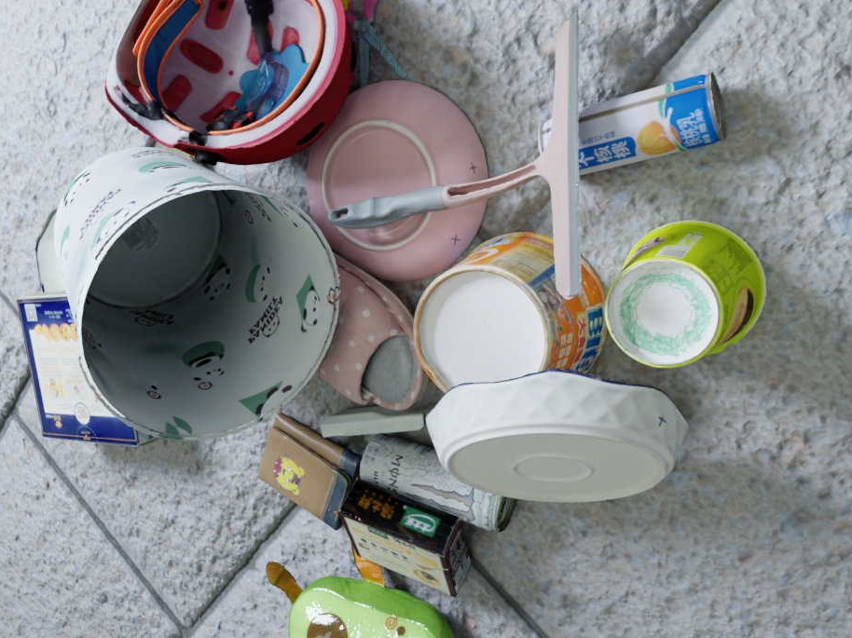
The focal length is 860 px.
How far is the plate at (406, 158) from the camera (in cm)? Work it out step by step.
Opposite edges: (398, 79), (398, 280)
Physical size: about 19.1 cm
Apparent size = 280 - 79 = 201 px
Depth = focal length * physical size / apparent size = 860 * 19.1 / 201 = 81.7 cm
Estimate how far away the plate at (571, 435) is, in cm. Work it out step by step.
Opposite edges: (426, 429), (687, 429)
Physical size: about 21.2 cm
Apparent size = 687 - 426 = 261 px
Depth = focal length * physical size / apparent size = 860 * 21.2 / 261 = 69.9 cm
